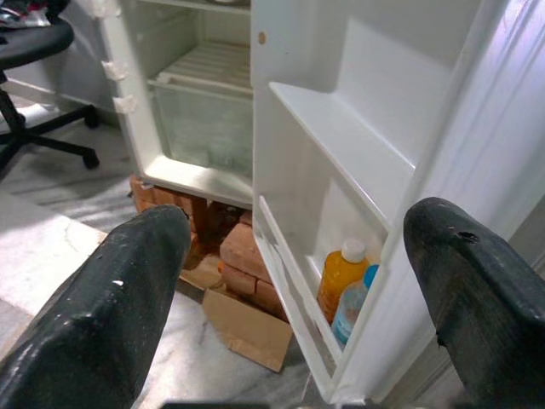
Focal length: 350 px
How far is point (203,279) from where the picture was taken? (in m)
That's 0.939 m.
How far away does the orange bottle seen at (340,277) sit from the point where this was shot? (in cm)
The depth is 46.9 cm.
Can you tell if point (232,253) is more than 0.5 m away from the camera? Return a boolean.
True
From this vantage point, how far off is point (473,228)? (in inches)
About 3.0 in.
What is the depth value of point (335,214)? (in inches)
The camera is 20.9 in from point (335,214).
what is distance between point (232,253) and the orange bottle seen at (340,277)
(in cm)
Just about 38.9 cm.
